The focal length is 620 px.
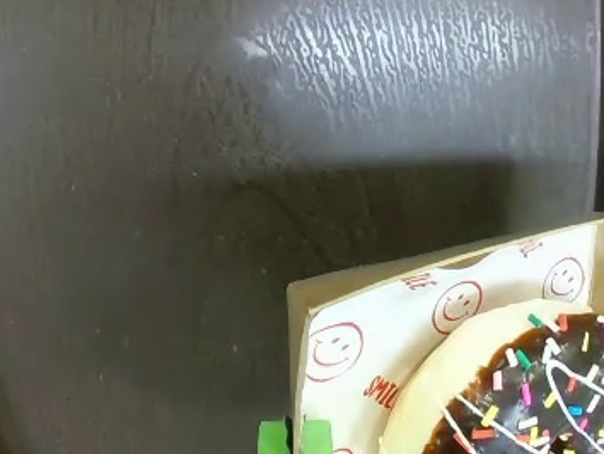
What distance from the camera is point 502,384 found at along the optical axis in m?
0.146

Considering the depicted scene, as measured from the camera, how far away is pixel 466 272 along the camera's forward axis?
151 mm

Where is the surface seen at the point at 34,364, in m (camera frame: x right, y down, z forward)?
(-0.106, 0.053, 0.224)

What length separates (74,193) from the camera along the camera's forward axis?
0.205 meters

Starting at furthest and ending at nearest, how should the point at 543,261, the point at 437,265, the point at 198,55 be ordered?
1. the point at 198,55
2. the point at 543,261
3. the point at 437,265

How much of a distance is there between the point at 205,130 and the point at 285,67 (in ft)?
0.111

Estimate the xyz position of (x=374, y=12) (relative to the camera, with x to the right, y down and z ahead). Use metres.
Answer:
(0.024, -0.071, 0.195)

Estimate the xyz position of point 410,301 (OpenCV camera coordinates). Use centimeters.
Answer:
(2.6, 1.8, 14.7)

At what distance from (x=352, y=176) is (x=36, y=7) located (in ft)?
0.402

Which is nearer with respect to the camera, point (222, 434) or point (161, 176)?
point (161, 176)

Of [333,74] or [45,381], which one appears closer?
[333,74]

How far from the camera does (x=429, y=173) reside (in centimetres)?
21.5

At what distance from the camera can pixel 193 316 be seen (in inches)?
8.80

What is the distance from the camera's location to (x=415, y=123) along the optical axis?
0.209 metres

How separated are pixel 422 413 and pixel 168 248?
0.110 m

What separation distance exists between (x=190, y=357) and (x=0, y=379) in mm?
81

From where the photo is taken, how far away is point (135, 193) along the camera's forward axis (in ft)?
0.680

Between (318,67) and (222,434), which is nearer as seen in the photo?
(318,67)

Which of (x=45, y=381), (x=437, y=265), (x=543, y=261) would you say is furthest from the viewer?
(x=45, y=381)

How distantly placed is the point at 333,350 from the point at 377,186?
87 mm

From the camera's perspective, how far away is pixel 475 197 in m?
0.220

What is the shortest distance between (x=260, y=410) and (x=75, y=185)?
0.113m

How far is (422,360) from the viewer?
0.153m
